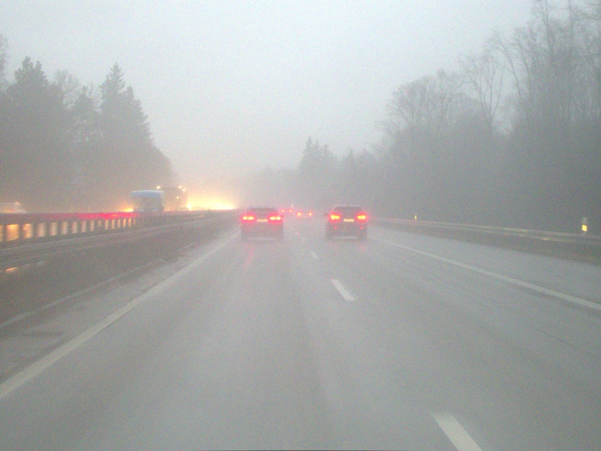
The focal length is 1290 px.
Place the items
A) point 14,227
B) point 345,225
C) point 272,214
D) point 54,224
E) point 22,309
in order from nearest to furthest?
point 22,309 → point 14,227 → point 54,224 → point 272,214 → point 345,225

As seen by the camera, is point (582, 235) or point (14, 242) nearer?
point (14, 242)

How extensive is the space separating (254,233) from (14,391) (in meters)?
45.3

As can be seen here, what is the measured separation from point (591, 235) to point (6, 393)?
32.2 m

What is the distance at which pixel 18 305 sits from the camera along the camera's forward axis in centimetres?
1702

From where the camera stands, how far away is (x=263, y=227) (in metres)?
55.6

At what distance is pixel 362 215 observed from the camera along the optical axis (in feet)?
195

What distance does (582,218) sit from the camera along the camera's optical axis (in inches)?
1589

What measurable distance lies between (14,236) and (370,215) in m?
39.1

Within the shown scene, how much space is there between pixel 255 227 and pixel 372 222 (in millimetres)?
6580

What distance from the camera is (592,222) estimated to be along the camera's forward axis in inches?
1583

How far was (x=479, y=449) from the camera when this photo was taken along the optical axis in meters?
8.21

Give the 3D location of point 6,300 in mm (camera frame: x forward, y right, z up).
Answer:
(16858, -3851, -980)

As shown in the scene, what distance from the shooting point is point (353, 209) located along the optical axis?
5953cm

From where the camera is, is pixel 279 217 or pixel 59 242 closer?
pixel 59 242

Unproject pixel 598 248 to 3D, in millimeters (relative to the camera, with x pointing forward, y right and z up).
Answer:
(40128, 9286, -702)

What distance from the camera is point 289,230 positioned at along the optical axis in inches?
2188

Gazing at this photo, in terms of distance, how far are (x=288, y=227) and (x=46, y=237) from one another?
31.9m

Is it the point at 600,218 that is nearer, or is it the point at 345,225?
the point at 600,218

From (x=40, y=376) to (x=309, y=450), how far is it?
4249mm

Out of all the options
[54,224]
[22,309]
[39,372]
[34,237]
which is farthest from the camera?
[54,224]

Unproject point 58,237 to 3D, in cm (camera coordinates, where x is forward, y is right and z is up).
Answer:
(2516, -474, -24)

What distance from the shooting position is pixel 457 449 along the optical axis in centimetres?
808
